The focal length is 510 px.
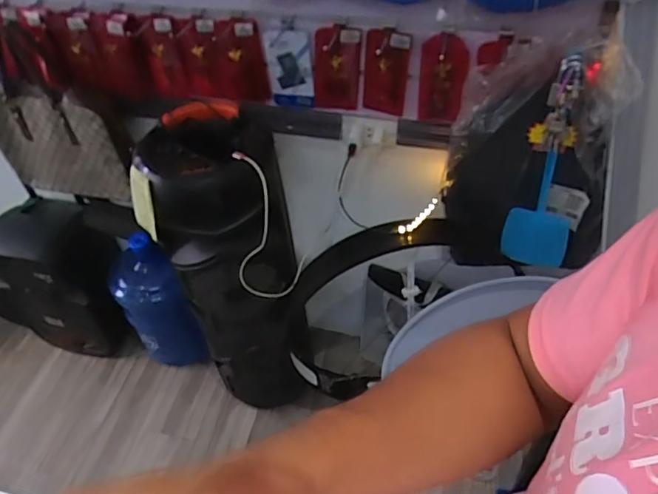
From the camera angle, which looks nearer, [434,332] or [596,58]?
[596,58]

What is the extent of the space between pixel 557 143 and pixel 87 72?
87.2 centimetres

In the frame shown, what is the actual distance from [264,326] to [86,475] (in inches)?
30.00

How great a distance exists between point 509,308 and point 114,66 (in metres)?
0.96

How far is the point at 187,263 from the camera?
1019 mm

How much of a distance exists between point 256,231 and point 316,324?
28.86 inches

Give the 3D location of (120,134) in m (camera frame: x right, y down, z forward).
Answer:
(-0.432, -0.233, 1.068)

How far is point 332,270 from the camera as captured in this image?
1086mm

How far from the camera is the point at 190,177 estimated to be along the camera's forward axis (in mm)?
899

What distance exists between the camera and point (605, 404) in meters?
0.24

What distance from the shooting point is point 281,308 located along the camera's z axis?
1.14 m

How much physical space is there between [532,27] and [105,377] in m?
1.48

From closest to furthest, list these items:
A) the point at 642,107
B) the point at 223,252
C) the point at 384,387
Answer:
the point at 384,387, the point at 642,107, the point at 223,252

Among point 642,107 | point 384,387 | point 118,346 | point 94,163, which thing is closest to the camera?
point 384,387

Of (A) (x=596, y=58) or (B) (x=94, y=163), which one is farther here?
(B) (x=94, y=163)

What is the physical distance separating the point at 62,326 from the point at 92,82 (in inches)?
30.50

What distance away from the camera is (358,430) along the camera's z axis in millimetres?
292

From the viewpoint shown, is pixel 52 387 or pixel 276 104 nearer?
pixel 276 104

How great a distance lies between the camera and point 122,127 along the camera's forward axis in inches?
41.90

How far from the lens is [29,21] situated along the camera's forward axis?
94.4 centimetres

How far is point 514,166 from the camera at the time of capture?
3.186 ft

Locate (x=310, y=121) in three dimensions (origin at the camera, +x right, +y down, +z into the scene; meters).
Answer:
(-0.038, -0.252, 1.035)

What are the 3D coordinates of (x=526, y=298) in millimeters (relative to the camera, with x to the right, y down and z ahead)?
(436, 114, 1138)
